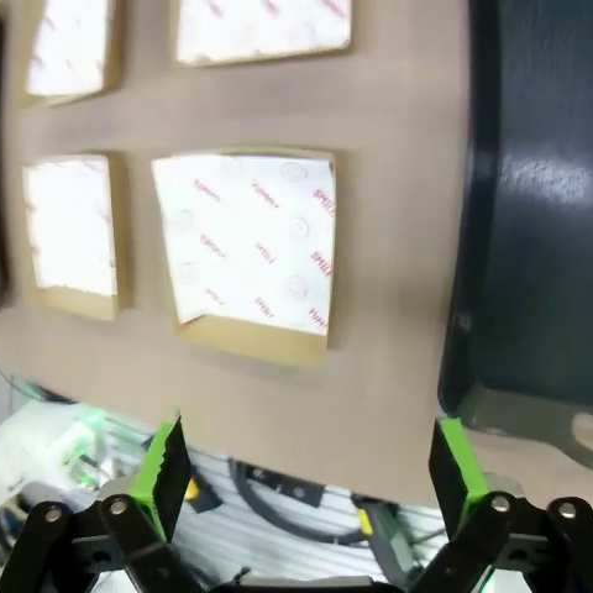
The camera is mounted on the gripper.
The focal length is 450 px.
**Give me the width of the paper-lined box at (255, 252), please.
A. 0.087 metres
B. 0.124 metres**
B

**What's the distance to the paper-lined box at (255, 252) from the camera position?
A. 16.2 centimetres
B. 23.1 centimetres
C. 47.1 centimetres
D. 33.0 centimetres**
D

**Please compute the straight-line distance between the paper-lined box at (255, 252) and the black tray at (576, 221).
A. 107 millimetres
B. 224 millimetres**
B

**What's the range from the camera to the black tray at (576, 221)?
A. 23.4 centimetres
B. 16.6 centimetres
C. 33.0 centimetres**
A

